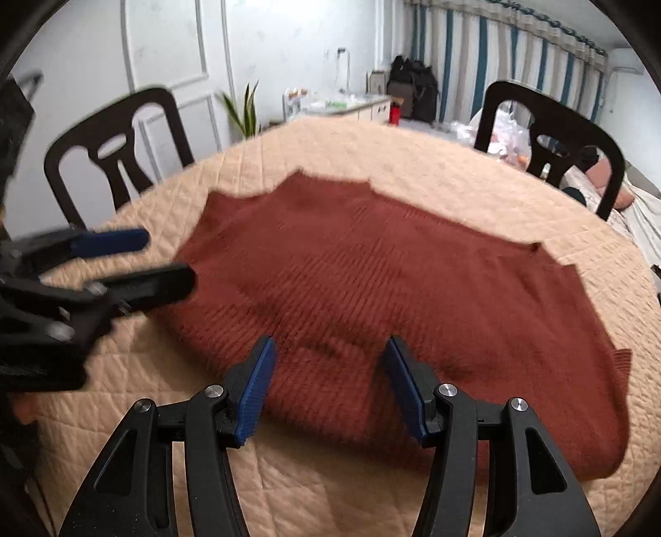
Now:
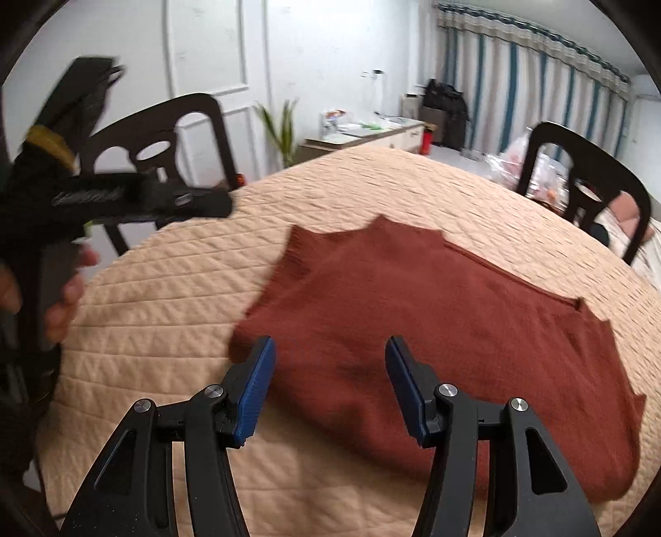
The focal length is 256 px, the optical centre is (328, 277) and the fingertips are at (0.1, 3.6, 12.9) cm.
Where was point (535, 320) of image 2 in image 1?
[475, 264]
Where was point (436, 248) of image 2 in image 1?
[359, 199]
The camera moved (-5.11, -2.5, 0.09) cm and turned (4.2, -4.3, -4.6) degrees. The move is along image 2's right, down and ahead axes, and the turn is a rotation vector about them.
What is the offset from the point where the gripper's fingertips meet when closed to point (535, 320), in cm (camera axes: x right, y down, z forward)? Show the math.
Match in image 1: (475, 264)
Lens distortion: too large to triangulate
Depth by eye ≈ 16.3 cm
Right of the camera ≈ 17.8 cm
Down from the camera ≈ 3.7 cm
From the fingertips = (right, down, depth) - fingertips = (17.8, 3.7, 16.3) - (0.1, 3.6, 12.9) = (17.7, 0.1, 3.4) cm
Would closing now pinch that exact spot? no
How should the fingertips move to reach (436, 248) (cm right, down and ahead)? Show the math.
Match in image 1: (359, 199)
Lens distortion: too large to triangulate
Depth by eye ≈ 22.1 cm
Right of the camera ≈ 10.0 cm
Down from the camera ≈ -2.7 cm
From the fingertips = (right, down, depth) - fingertips = (10.0, -2.7, 22.1) - (0.1, 3.6, 12.9) = (9.9, -6.3, 9.2) cm
Would closing now pinch that exact spot? no
